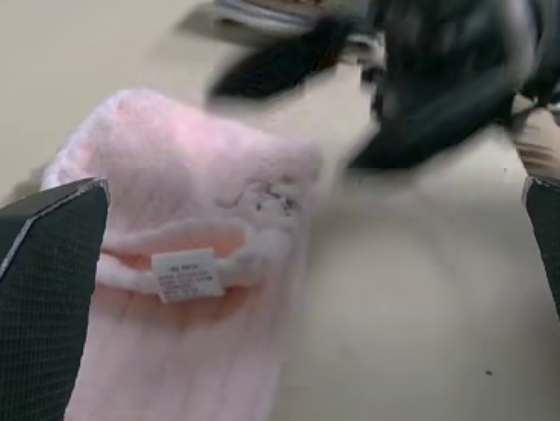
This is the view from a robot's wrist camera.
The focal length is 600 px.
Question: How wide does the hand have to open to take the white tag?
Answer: Around 2.5 centimetres.

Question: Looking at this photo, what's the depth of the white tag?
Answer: Around 24.2 centimetres.

